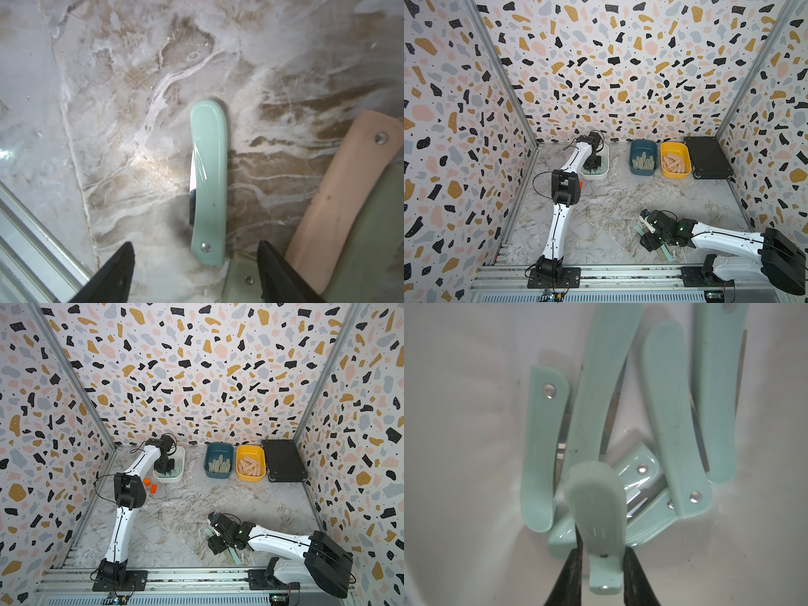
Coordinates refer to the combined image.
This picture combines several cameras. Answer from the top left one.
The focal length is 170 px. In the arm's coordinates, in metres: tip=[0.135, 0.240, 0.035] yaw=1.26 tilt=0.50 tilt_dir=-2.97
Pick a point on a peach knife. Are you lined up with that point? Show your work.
Peach knife: at (348, 191)
Going straight down, the gripper lands at: (203, 237)
Gap right in the picture ≈ 0.078 m
Gap up in the picture ≈ 0.031 m
Picture right, in the arm's axes = (cos(yaw), sin(yaw)) = (cos(1.26), sin(1.26)) = (0.306, 0.952)
Picture up, in the arm's axes = (-sin(yaw), cos(yaw)) = (-0.952, 0.306)
Move = gap right × picture right + gap up × picture up = 0.078 × (0.306, 0.952) + 0.031 × (-0.952, 0.306) = (-0.006, 0.084) m
Goal = tip + move = (0.135, 0.240) + (-0.006, 0.084) = (0.129, 0.324) m
Distance to move = √((-0.006)² + 0.084²) = 0.084 m
Lined up (within 0.02 m)? 0.084 ≥ 0.02, so no
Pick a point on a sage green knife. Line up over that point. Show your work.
Sage green knife: at (241, 276)
Going straight down, the gripper lands at: (203, 237)
Gap right in the picture ≈ 0.024 m
Gap up in the picture ≈ -0.023 m
Picture right, in the arm's axes = (cos(yaw), sin(yaw)) = (cos(1.26), sin(1.26)) = (0.306, 0.952)
Picture up, in the arm's axes = (-sin(yaw), cos(yaw)) = (-0.952, 0.306)
Move = gap right × picture right + gap up × picture up = 0.024 × (0.306, 0.952) + (-0.023) × (-0.952, 0.306) = (0.029, 0.016) m
Goal = tip + move = (0.135, 0.240) + (0.029, 0.016) = (0.164, 0.256) m
Distance to move = √(0.029² + 0.016²) = 0.033 m
Already lined up (within 0.02 m)? 0.033 ≥ 0.02, so no
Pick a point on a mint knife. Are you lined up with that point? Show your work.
Mint knife: at (208, 181)
Going straight down, the gripper lands at: (203, 237)
Gap right in the picture ≈ 0.004 m
Gap up in the picture ≈ 0.034 m
Picture right, in the arm's axes = (cos(yaw), sin(yaw)) = (cos(1.26), sin(1.26)) = (0.306, 0.952)
Picture up, in the arm's axes = (-sin(yaw), cos(yaw)) = (-0.952, 0.306)
Move = gap right × picture right + gap up × picture up = 0.004 × (0.306, 0.952) + 0.034 × (-0.952, 0.306) = (-0.031, 0.014) m
Goal = tip + move = (0.135, 0.240) + (-0.031, 0.014) = (0.104, 0.254) m
Distance to move = √((-0.031)² + 0.014²) = 0.034 m
Lined up (within 0.02 m)? 0.034 ≥ 0.02, so no
